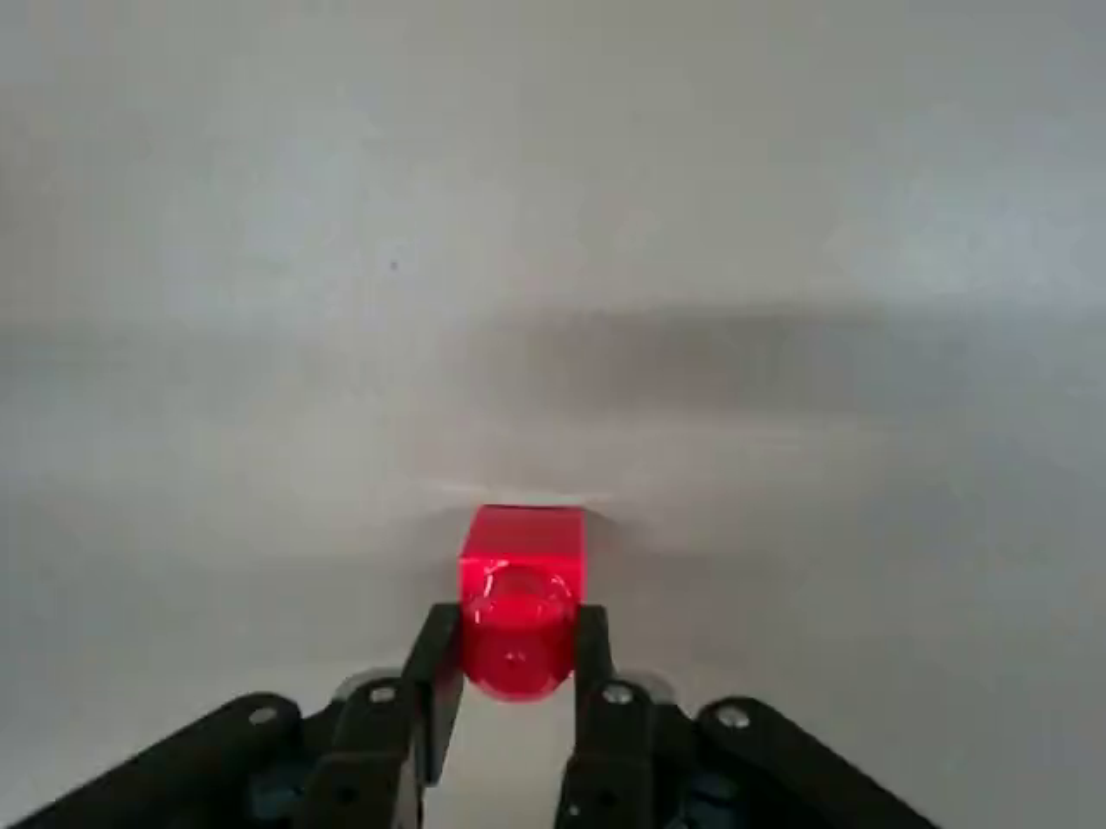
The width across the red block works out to 2.7 centimeters.
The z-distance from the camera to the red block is 16.0 centimeters.
